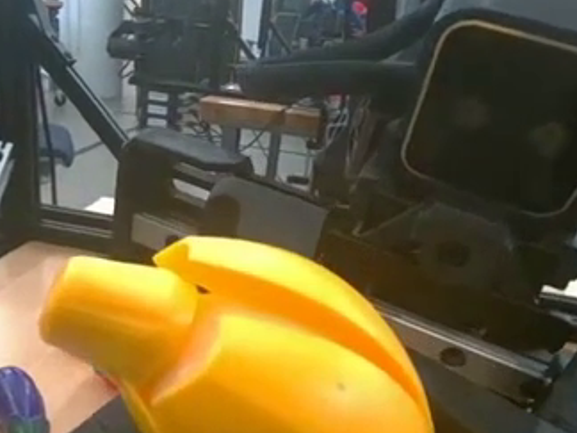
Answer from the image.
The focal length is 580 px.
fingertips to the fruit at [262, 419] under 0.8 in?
No.

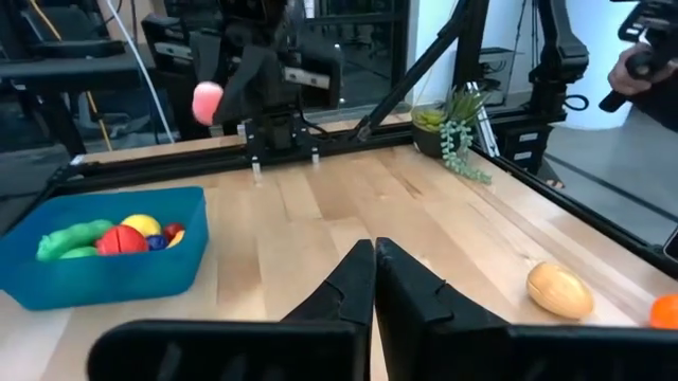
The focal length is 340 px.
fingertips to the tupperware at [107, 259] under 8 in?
No.

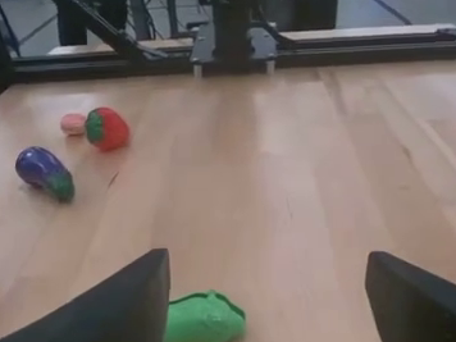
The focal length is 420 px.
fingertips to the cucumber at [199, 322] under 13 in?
Yes.

